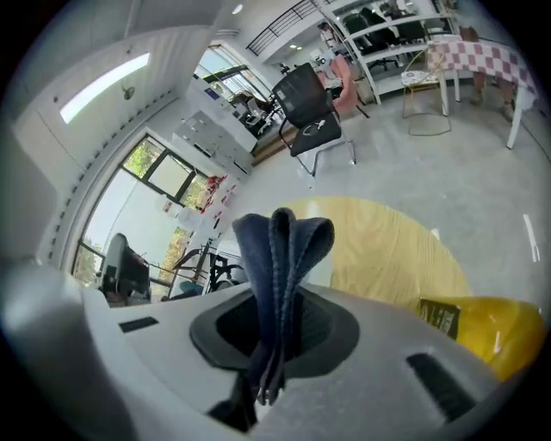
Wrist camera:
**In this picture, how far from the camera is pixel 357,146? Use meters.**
Approximately 1.173 m.

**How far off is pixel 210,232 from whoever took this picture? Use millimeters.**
About 2494 mm from the camera.

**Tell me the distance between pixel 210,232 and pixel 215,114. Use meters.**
Around 3.306 m.

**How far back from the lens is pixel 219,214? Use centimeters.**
Around 258.9 cm.

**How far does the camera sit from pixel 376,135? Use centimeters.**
104.5 cm.

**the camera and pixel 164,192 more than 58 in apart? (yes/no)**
yes

